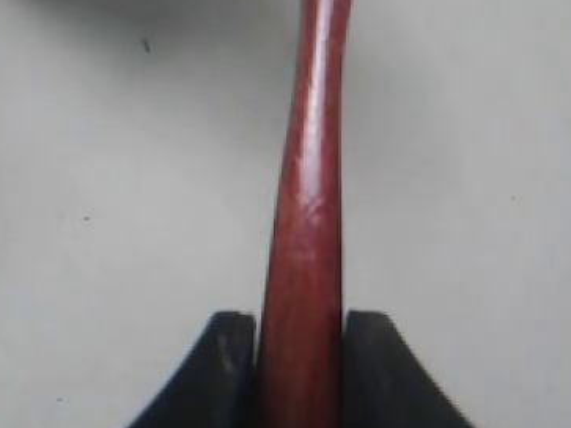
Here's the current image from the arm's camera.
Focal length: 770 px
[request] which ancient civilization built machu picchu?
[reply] the inca
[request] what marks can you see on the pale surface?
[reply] a few small dark specks
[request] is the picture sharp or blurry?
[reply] pretty blurry
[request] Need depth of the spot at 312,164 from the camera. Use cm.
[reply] Approx. 11.0 cm
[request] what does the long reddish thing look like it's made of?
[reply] it looks like polished or varnished wood, though it could be glossy plastic.
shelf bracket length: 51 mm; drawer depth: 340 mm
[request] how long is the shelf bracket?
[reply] 51 mm
